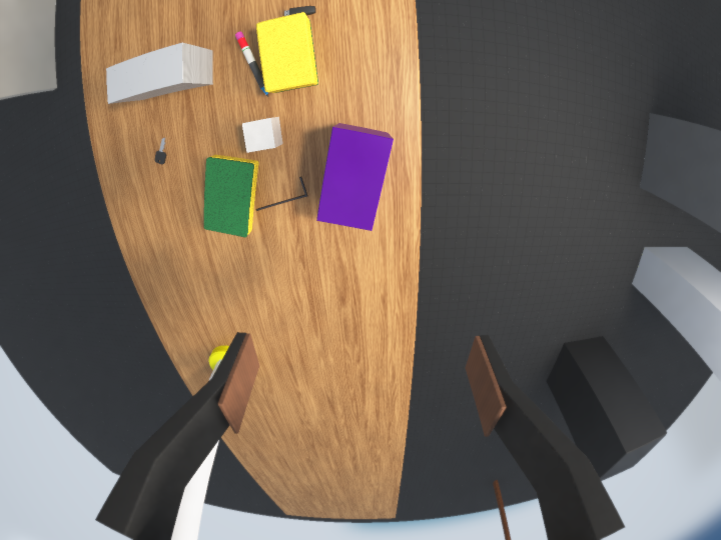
> Estimate how far from the lens the block located at x=262, y=134 is.
A) 32.9 centimetres
B) 58.8 centimetres
A)
> Need the closer of the hex key located at x=287, y=199 and the plug located at x=300, y=9 to the camera.
A) the hex key
B) the plug
B)
> Check the photo: how much farther is the surface at x=586, y=83 than the pen located at x=250, y=60?
A) 52.0 centimetres
B) 81.9 centimetres
C) 129.1 centimetres
A)
